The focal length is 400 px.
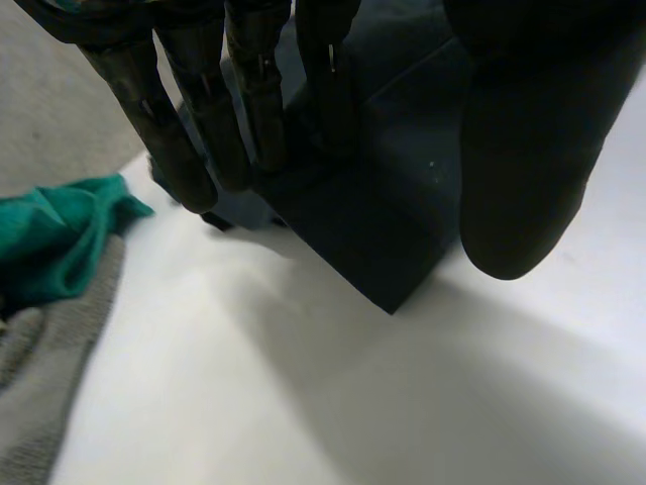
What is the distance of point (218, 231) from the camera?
0.934ft

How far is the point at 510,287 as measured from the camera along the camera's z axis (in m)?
0.140

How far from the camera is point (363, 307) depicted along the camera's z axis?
0.543 ft

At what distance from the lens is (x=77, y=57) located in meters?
0.523
